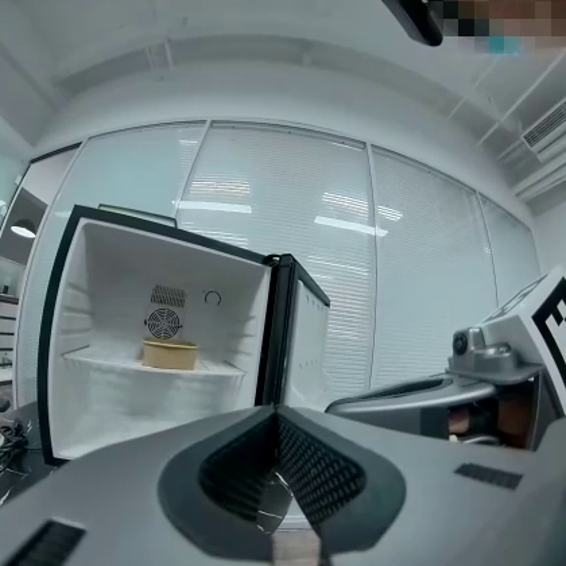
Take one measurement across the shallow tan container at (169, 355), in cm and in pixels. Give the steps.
Real size ≈ 10.1 cm
Edge pixels: (143, 352), (196, 356)
Size in pixels = √((196 − 143)² + (356 − 352)²) = 53 px
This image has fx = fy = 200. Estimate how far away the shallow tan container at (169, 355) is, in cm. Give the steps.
Depth = focal length × real size / size in pixels = 200 × 10.1 / 53 = 38.1 cm
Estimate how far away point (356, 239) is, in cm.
101.7
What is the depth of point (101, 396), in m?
0.404
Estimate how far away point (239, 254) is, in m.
0.403
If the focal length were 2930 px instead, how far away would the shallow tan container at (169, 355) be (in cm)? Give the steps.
Depth = focal length × real size / size in pixels = 2930 × 10.1 / 53 = 558.4 cm
